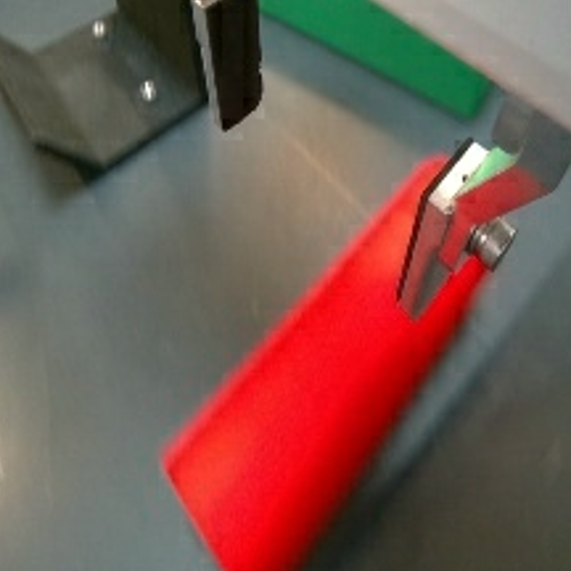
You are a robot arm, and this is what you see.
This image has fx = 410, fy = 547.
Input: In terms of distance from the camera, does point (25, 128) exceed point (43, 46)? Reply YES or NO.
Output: NO
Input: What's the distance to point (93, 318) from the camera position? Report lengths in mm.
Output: 209 millimeters
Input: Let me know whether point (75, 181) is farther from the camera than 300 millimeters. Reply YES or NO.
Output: NO
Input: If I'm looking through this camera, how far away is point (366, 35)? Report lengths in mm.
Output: 278 millimeters
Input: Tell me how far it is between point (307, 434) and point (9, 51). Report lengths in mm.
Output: 283 millimeters
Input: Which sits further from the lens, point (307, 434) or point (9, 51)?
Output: Point (9, 51)
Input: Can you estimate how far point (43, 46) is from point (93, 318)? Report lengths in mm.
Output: 200 millimeters
